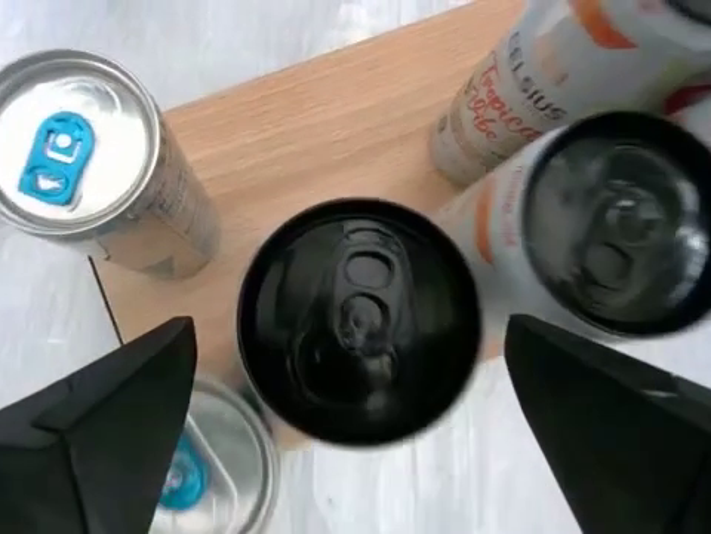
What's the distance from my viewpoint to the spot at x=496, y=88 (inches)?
Approximately 8.0 inches.
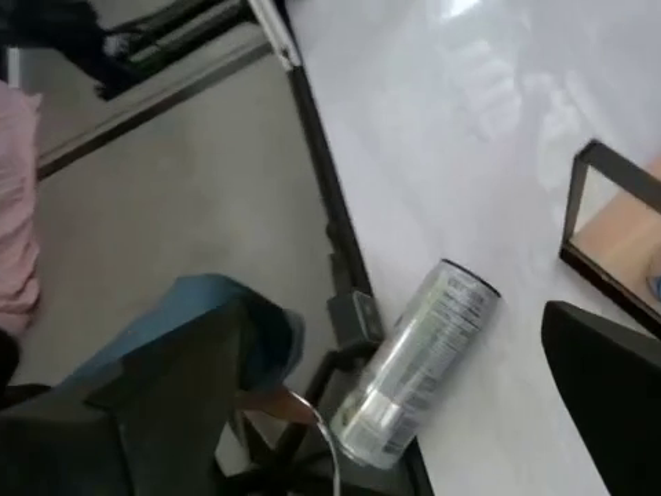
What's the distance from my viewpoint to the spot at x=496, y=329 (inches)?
Approximately 13.8 inches.
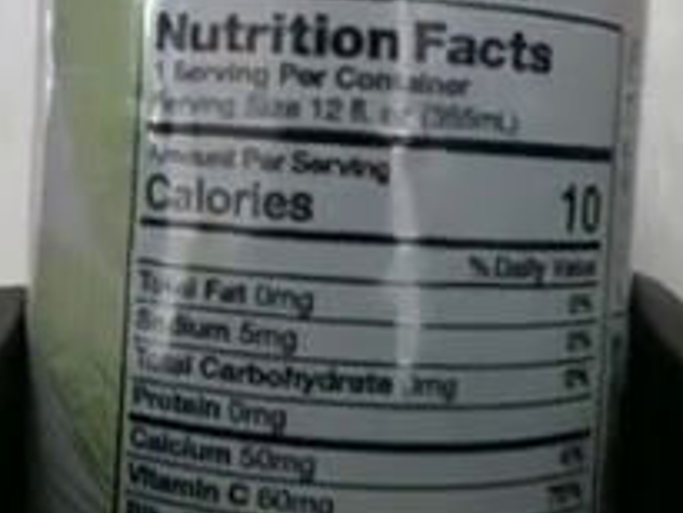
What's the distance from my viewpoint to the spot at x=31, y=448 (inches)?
Approximately 3.3 inches.
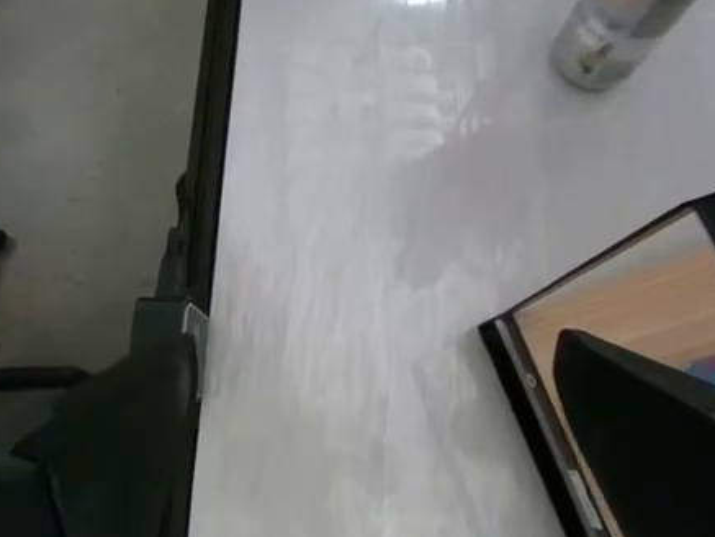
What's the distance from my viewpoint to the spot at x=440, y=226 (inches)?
Approximately 13.1 inches.
